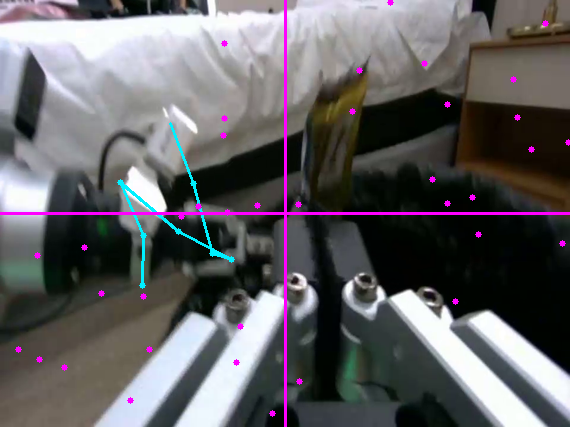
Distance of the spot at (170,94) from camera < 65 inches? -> yes
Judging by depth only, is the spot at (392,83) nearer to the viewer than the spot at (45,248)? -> no
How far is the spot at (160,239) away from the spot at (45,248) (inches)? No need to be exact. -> 3 inches
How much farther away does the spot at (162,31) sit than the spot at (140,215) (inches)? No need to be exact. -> 18 inches
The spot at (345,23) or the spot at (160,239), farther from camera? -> the spot at (345,23)
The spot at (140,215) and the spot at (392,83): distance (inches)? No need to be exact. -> 39 inches
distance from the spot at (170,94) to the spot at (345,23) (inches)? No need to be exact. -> 22 inches
